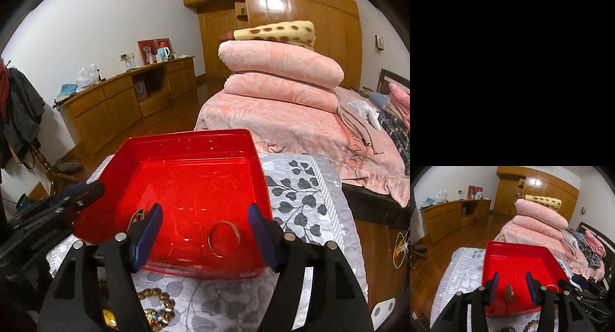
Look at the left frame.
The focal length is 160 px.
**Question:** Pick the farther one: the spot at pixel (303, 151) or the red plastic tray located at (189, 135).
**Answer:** Of the spot at pixel (303, 151) and the red plastic tray located at (189, 135), the one farther from the camera is the spot at pixel (303, 151).

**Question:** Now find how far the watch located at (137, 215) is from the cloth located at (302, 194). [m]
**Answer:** Between the cloth located at (302, 194) and the watch located at (137, 215), the distance is 0.269m.

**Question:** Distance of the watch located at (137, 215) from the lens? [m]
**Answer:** The camera's distance to the watch located at (137, 215) comes out to 0.222m.

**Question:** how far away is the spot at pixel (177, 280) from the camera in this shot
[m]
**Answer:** The picture puts the spot at pixel (177, 280) at a depth of 0.154m.

